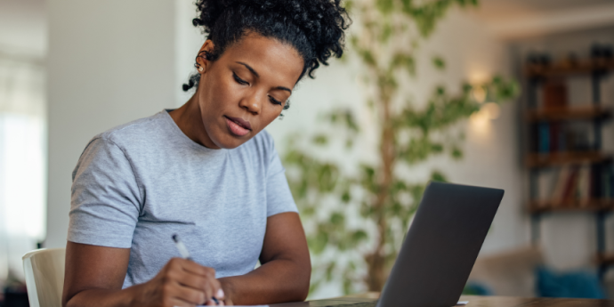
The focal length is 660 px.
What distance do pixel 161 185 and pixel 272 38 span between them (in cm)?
34

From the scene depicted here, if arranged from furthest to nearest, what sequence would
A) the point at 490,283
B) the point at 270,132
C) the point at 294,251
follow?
1. the point at 490,283
2. the point at 270,132
3. the point at 294,251

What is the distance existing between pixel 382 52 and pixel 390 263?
1.17 meters

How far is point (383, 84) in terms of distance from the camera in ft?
10.7

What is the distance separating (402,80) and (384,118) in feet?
2.63

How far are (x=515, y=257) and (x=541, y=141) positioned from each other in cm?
205

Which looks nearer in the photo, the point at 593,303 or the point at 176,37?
the point at 593,303

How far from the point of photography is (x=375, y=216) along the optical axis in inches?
126

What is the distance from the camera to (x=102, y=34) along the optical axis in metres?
2.54

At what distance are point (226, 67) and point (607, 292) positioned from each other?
352 cm

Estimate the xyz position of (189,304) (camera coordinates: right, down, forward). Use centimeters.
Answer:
(-16, 21, 91)

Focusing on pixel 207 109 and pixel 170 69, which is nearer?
pixel 207 109

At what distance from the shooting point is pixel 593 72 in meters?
5.66

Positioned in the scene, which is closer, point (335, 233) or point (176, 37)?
point (176, 37)

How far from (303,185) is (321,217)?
1.22 feet

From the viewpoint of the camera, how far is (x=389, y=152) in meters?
3.37

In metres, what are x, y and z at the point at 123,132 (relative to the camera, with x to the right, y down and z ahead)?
(-0.34, -0.04, 1.22)

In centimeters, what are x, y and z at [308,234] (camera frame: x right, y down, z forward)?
(1, 38, 311)

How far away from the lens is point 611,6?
5.11 meters

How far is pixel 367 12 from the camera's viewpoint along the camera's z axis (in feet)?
11.4

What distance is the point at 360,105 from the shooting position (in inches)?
143

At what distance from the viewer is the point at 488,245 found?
16.2 feet

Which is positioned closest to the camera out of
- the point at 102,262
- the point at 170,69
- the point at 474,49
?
the point at 102,262
